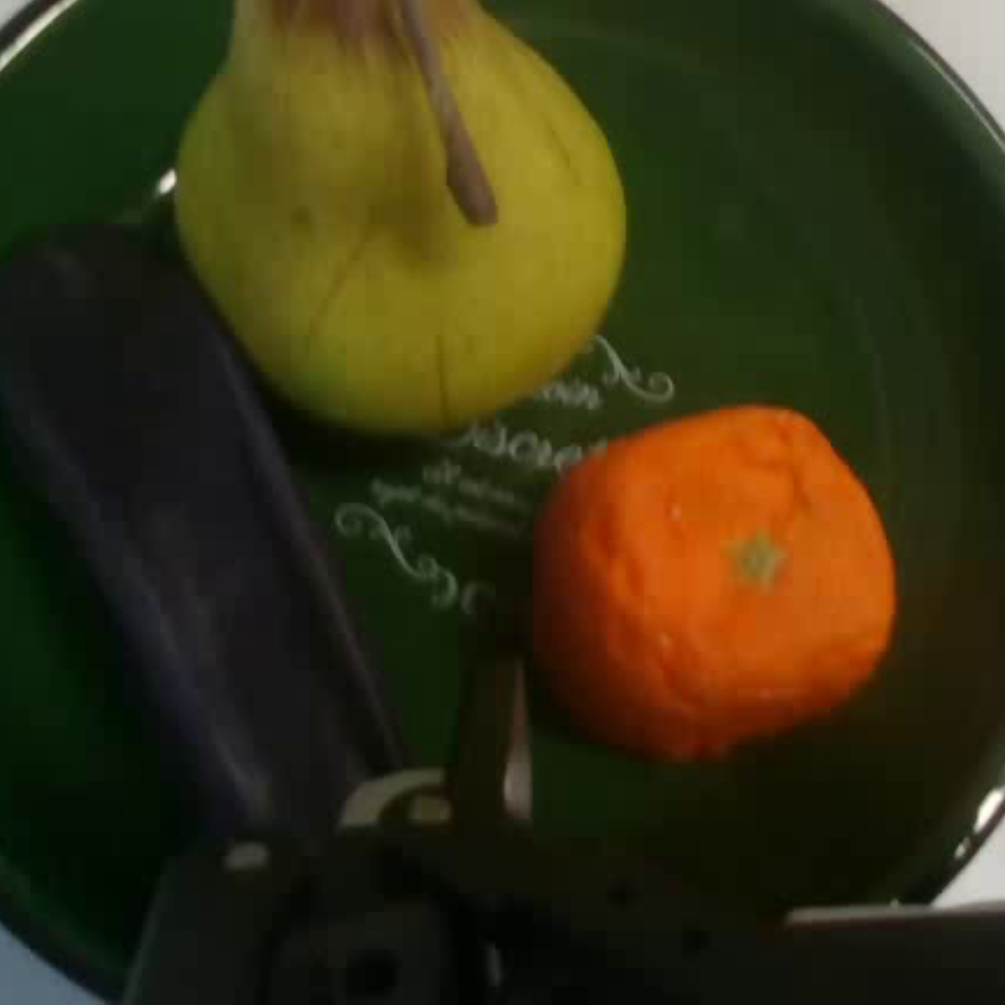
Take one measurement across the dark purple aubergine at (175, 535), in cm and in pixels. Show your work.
True span ~ 3.4 cm
Edges: (89, 577), (290, 480)
Span in the image = sqrt((290 - 89)**2 + (577 - 480)**2) = 223 px
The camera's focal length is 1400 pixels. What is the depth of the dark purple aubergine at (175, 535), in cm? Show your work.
Distance = focal length * true span / span in the image = 1400 * 3.4 / 223 = 21.3 cm
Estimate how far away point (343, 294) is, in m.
0.221
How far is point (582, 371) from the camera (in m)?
0.277
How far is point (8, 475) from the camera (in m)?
0.246
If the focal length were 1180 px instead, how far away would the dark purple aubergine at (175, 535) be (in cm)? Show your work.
Distance = focal length * true span / span in the image = 1180 * 3.4 / 223 = 18.0 cm
